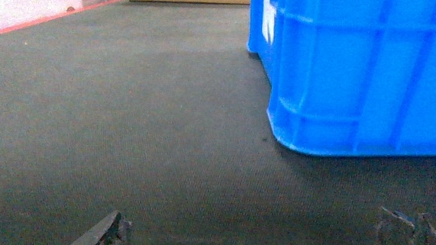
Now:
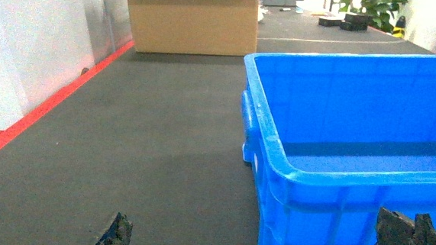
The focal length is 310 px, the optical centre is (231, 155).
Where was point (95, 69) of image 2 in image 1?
[82, 9]
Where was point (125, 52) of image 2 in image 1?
[118, 1]
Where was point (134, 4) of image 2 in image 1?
out of view
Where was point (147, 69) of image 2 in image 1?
[140, 8]
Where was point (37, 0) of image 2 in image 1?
out of view
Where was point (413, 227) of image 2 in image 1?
on the gripper
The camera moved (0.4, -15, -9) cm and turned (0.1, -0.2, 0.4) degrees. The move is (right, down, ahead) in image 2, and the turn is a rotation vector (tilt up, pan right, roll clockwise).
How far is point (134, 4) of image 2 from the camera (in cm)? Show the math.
In image 1: out of view, so can't triangulate
Estimated depth: about 106.2 cm
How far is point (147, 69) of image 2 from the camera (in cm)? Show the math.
In image 1: (140, 8)
Lens distortion: small
Corrected for the turn = (140, 8) rotated by (-0.1, 0.2, -0.4) degrees = (140, 9)
Shift in y = 9 - 69 = -60 px
Pixels from centre = 9 - 155 = -146 px
Depth = (focal length * move down - pixels from centre * move ahead) / shift = (310 * (-15) - (-146) * (-9)) / (-60) = (-4650 - 1314) / (-60) = -5964 / (-60) = 99.4 cm
